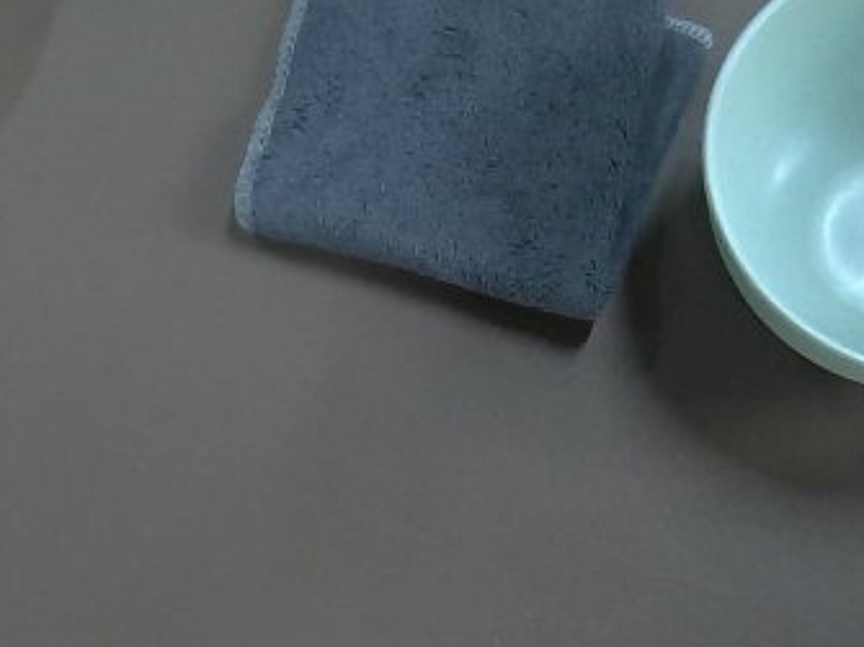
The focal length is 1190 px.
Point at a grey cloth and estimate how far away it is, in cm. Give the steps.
Location: (465, 127)
Edge pixels: (283, 51), (664, 153)
Apparent size = sqrt((664 - 283)**2 + (153 - 51)**2) = 394 px
True size ~ 13.0 cm
Depth = focal length * true size / apparent size = 1190 * 13.0 / 394 = 39.3 cm
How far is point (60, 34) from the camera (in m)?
0.404
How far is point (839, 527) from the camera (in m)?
0.363
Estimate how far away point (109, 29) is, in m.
0.404
